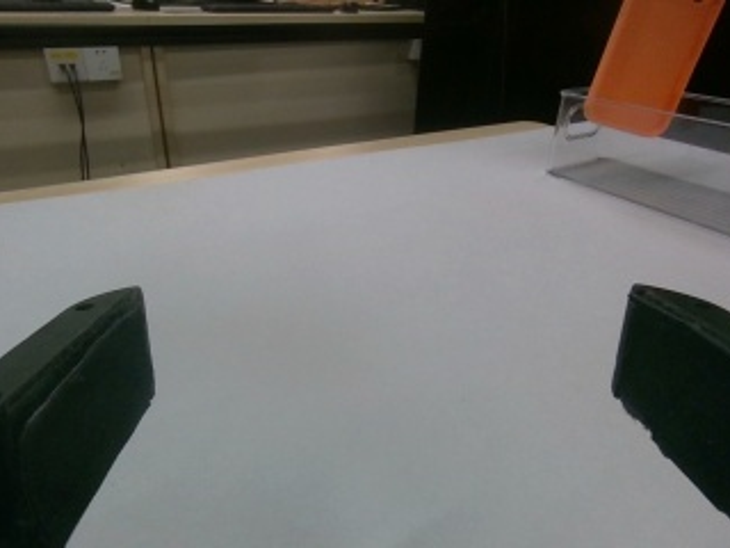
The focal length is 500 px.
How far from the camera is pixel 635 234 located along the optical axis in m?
0.364

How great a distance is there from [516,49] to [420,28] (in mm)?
297

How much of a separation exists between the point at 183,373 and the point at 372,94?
67.42 inches

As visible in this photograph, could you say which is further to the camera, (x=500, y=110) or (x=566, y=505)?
(x=500, y=110)

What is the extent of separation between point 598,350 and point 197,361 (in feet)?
0.625

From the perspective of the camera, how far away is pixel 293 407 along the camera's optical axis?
20.1cm

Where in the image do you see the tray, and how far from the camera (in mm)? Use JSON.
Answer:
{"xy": [692, 172], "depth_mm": 386}

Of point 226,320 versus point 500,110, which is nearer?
point 226,320

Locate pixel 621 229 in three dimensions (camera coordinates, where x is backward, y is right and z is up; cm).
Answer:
(-37.0, 18.5, 3.2)

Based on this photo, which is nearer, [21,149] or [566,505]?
[566,505]

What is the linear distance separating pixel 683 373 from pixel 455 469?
0.385 feet

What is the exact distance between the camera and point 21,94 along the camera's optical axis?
1152mm

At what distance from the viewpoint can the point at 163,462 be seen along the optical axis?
17.4 centimetres

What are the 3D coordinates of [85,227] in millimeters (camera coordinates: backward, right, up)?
(-325, -190, 32)

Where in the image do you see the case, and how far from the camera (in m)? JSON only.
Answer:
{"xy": [649, 58], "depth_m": 0.426}

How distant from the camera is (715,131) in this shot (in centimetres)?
35.3

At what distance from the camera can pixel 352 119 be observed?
1776mm

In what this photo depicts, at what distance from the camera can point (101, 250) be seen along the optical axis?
0.986 ft

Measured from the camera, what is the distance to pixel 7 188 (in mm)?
1219
